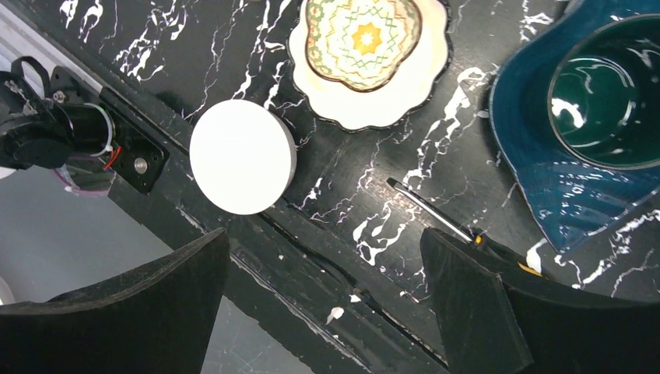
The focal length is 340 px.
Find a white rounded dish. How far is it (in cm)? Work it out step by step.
Pixel: (241, 140)
Endpoints: (196, 124), (285, 189)
Apparent size = sqrt((285 - 196)^2 + (189 - 124)^2) = 110 px
Physical size ≈ 11.2 cm
Distance from the camera = focal length * physical size / apparent size = 340 * 11.2 / 110 = 34.6 cm
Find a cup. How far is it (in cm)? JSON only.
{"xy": [603, 93], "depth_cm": 26.0}
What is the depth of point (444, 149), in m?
0.319
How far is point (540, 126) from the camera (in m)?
0.251
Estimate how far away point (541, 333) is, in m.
0.066
